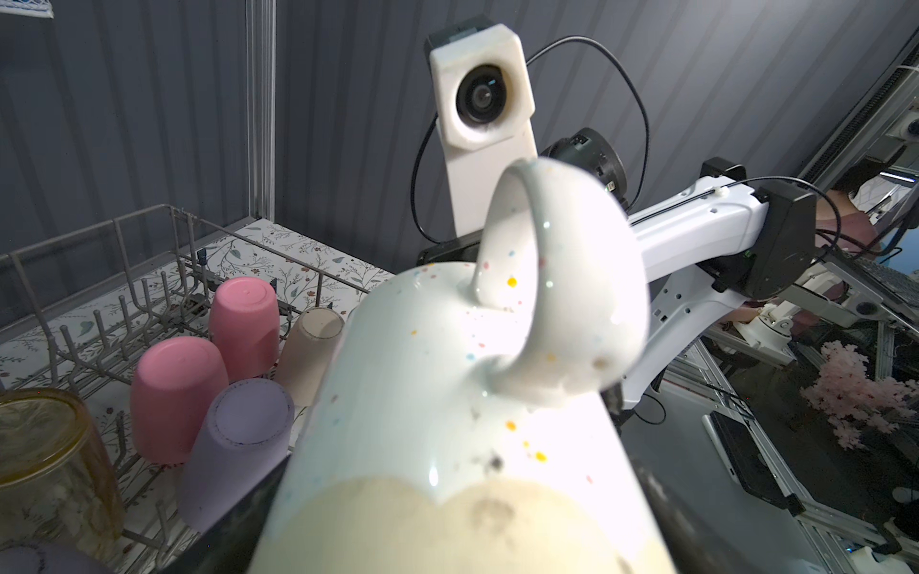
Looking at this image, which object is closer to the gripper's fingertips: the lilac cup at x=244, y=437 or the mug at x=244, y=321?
the lilac cup

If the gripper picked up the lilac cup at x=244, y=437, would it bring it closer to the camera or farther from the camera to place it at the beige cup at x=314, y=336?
farther

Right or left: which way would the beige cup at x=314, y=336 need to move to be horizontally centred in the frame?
right

